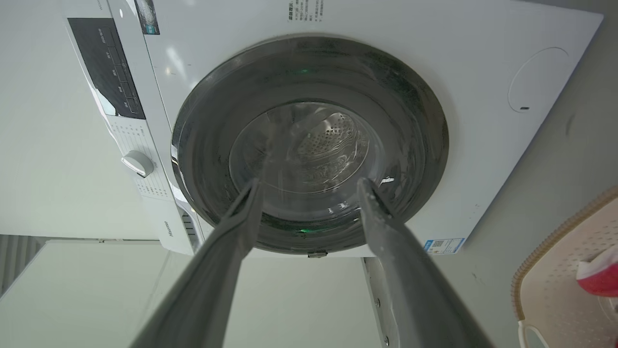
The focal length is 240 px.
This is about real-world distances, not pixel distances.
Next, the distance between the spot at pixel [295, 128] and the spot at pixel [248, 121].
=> 12.0 cm
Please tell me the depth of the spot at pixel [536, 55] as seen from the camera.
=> 38.6 cm
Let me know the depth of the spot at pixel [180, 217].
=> 58.8 cm
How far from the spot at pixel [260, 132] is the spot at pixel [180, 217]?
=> 32.2 cm
